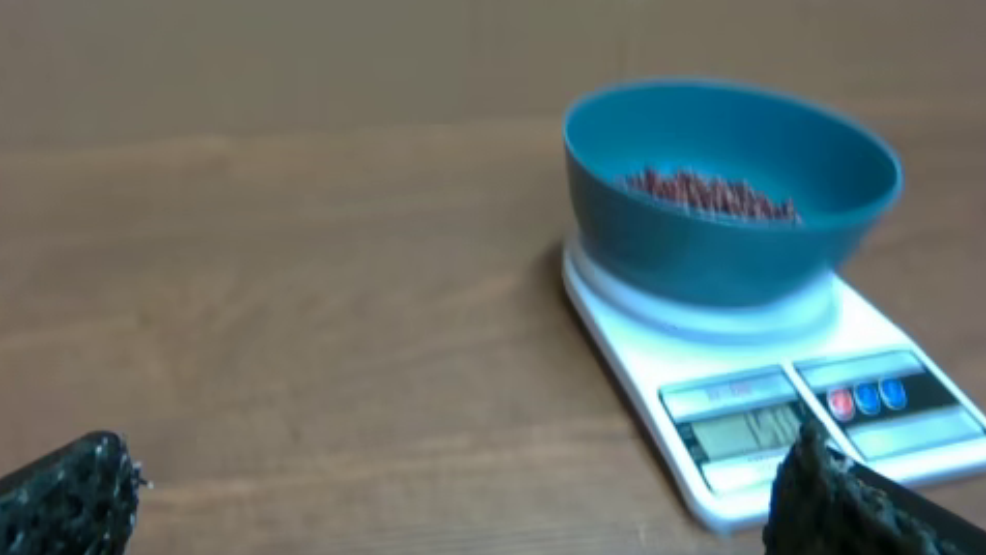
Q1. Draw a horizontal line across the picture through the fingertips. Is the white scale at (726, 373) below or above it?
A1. Above.

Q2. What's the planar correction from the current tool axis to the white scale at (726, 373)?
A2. Right: 0.122 m, then down: 0.125 m.

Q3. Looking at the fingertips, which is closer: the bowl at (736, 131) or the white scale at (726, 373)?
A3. The white scale.

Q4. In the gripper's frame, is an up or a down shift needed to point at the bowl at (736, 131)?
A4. Down.

